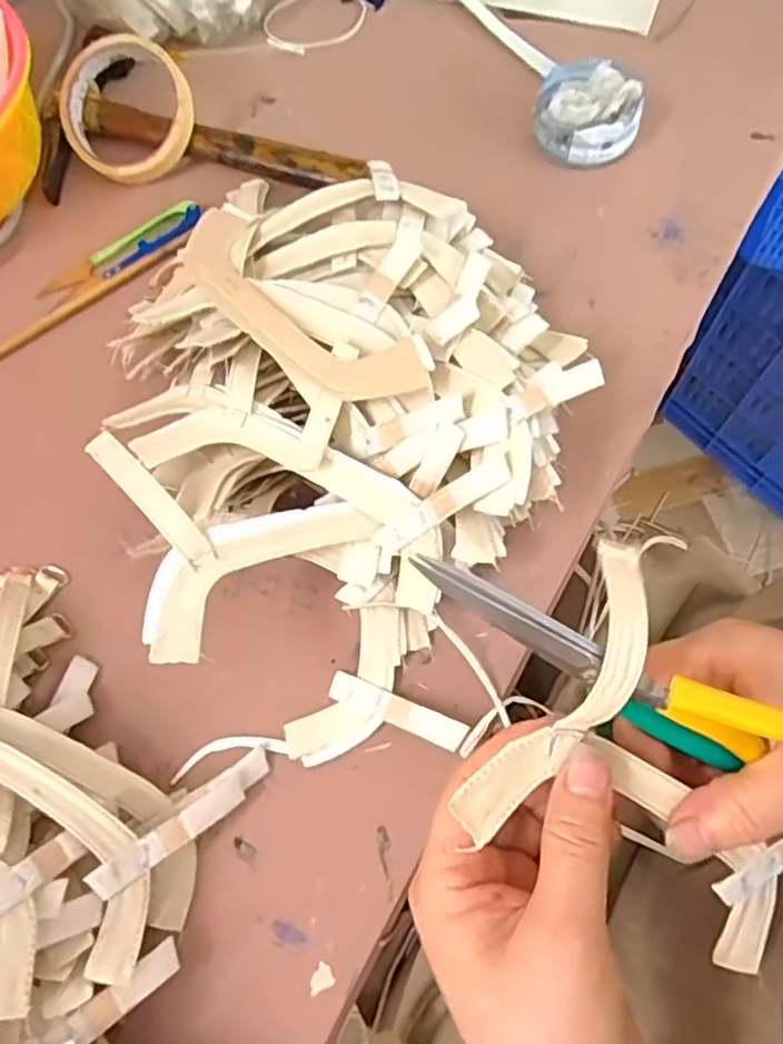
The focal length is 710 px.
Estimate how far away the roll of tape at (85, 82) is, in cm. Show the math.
Endpoints: (127, 33), (127, 185)
Actual size ≈ 10.4 cm
Size in the image = 185 − 33 = 152 px
Distance = focal length × actual size / size in the image = 710 × 10.4 / 152 = 48.6 cm
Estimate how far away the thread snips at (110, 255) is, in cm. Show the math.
Endpoints: (43, 296), (197, 204)
Actual size ≈ 11.9 cm
Size in the image = √((197 − 43)² + (296 − 204)²) = 179 px
Distance = focal length × actual size / size in the image = 710 × 11.9 / 179 = 47.2 cm
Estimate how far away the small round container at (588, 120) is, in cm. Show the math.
Endpoints: (533, 112), (643, 112)
Actual size ≈ 7.6 cm
Size in the image = 643 − 533 = 110 px
Distance = focal length × actual size / size in the image = 710 × 7.6 / 110 = 49.1 cm
